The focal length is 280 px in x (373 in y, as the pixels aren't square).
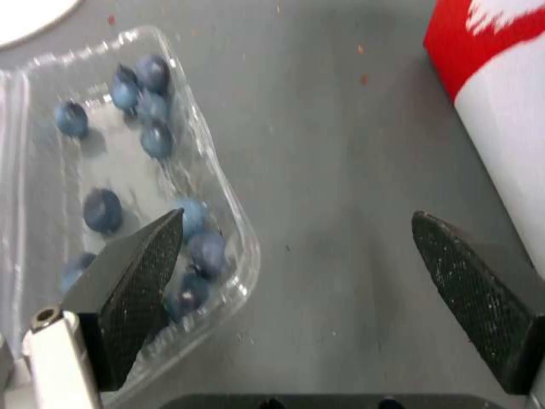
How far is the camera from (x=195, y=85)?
0.755 ft

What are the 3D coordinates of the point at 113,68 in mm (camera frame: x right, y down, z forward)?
(-143, -94, 245)

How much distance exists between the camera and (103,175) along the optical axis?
7.32 inches

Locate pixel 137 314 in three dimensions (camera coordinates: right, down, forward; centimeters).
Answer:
(-4.2, 2.5, 8.4)

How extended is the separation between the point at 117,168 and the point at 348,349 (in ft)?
0.557

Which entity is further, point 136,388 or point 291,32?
point 291,32

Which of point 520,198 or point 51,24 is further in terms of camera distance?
point 51,24

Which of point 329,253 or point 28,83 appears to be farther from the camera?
point 28,83

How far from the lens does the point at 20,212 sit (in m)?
0.172

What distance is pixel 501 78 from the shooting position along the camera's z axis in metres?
0.149

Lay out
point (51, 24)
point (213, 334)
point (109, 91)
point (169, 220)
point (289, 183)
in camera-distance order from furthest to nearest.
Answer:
point (51, 24) → point (109, 91) → point (289, 183) → point (213, 334) → point (169, 220)

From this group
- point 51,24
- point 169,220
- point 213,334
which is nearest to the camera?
point 169,220

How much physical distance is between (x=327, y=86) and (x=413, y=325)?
0.151 m

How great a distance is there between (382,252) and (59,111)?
230 mm

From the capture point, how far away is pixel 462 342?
0.413ft

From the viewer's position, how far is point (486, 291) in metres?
0.078

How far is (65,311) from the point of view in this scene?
69 millimetres

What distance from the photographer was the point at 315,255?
5.93 inches

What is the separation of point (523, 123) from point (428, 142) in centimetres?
5.7

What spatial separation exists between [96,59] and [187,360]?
0.237 m

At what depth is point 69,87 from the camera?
23.4cm

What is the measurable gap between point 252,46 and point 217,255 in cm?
17.2

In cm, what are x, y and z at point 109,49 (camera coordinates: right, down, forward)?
(-15.7, -11.4, 26.2)
